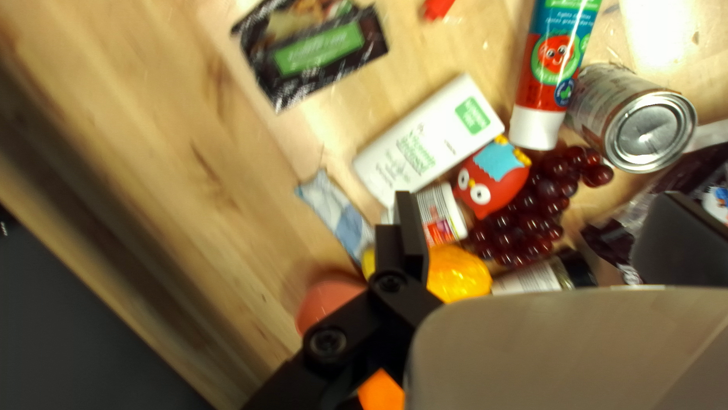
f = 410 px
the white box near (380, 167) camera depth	33.1 centimeters
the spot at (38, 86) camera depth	35.1 centimeters
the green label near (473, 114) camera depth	30.1 centimeters
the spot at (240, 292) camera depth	45.0 centimeters
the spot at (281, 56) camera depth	30.8 centimeters
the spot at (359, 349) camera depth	9.4 centimeters
